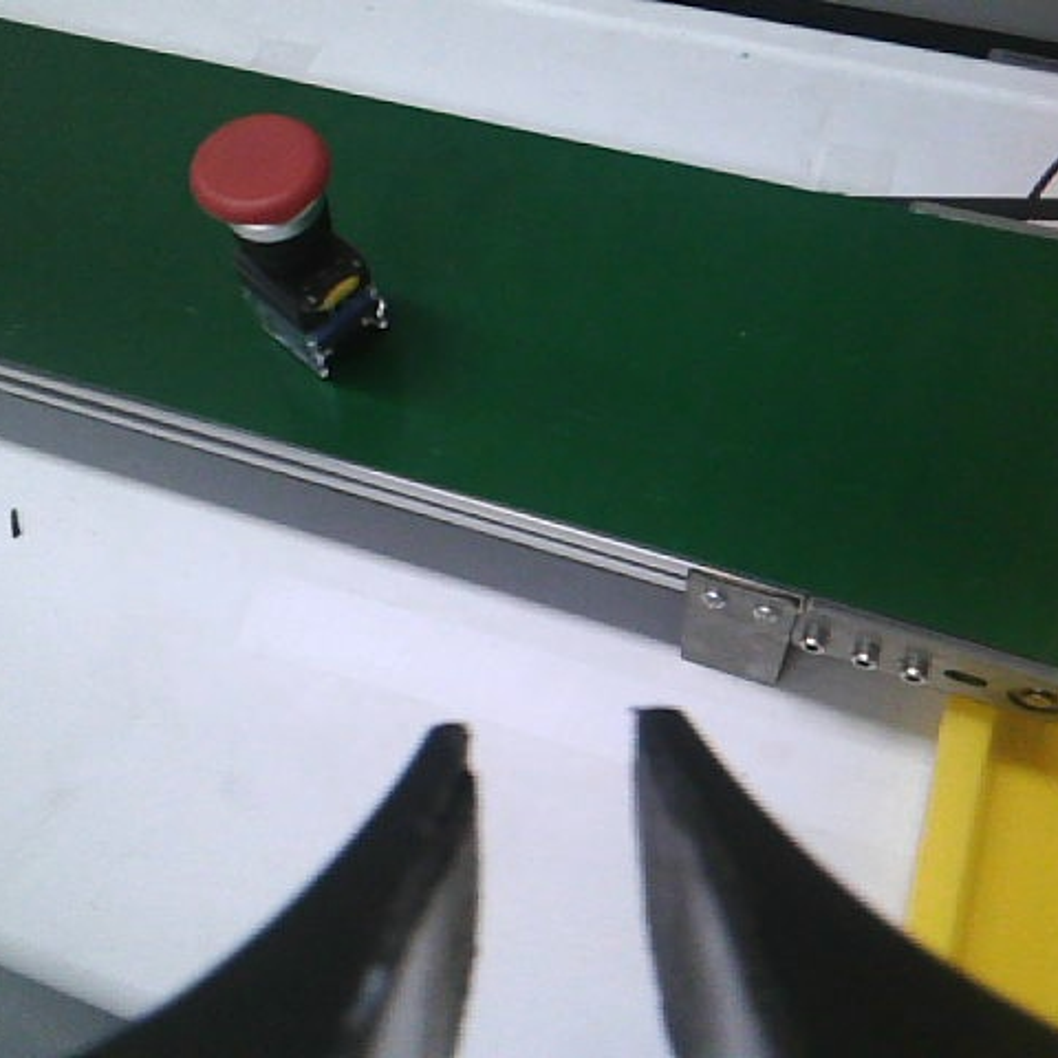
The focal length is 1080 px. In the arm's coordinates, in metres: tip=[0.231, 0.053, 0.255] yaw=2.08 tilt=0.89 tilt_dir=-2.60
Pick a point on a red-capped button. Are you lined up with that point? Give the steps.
Red-capped button: pixel (258, 170)
Spot straight below the gripper: (611, 1027)
Error right in the picture: about -0.083 m
Error up in the picture: about 0.195 m
Picture right, in the arm's axes = (cos(yaw), sin(yaw)) = (cos(2.08), sin(2.08)) = (-0.487, 0.873)
Picture up, in the arm's axes = (-sin(yaw), cos(yaw)) = (-0.873, -0.487)
Move = error right * picture right + error up * picture up = -0.083 * (-0.487, 0.873) + 0.195 * (-0.873, -0.487) = (-0.130, -0.167) m
New position = tip + move = (0.231, 0.053) + (-0.130, -0.167) = (0.101, -0.114) m
Length of the move = sqrt((-0.130)^2 + (-0.167)^2) = 0.212 m
Lined up (within 0.02 m)? 0.212 >= 0.02, so no
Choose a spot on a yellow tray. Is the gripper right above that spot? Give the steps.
Yellow tray: pixel (1039, 898)
Spot straight below the gripper: (611, 1027)
Error right in the picture: about 0.131 m
Error up in the picture: about 0.034 m
Picture right, in the arm's axes = (cos(yaw), sin(yaw)) = (cos(2.08), sin(2.08)) = (-0.487, 0.873)
Picture up, in the arm's axes = (-sin(yaw), cos(yaw)) = (-0.873, -0.487)
Move = error right * picture right + error up * picture up = 0.131 * (-0.487, 0.873) + 0.034 * (-0.873, -0.487) = (-0.093, 0.098) m
New position = tip + move = (0.231, 0.053) + (-0.093, 0.098) = (0.138, 0.151) m
Length of the move = sqrt((-0.093)^2 + 0.098^2) = 0.135 m
Lined up (within 0.02 m)? 0.135 >= 0.02, so no
